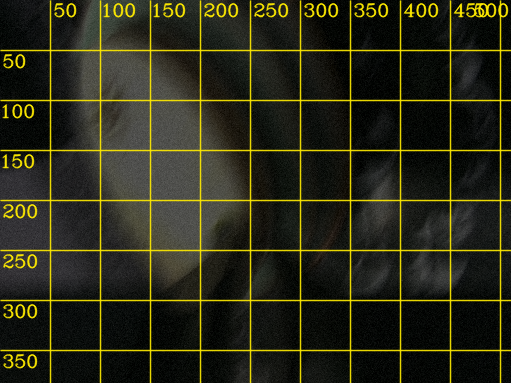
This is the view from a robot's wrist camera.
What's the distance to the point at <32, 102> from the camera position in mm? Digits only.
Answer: 330
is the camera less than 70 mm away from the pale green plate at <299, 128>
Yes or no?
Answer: No
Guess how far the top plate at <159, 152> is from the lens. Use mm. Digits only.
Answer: 179
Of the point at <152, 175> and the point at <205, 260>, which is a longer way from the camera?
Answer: point at <152, 175>
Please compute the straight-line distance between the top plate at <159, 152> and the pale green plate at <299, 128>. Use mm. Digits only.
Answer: 90
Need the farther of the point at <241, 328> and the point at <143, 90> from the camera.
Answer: point at <241, 328>
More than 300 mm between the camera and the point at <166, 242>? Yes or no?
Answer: No
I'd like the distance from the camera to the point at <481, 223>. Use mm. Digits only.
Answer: 139
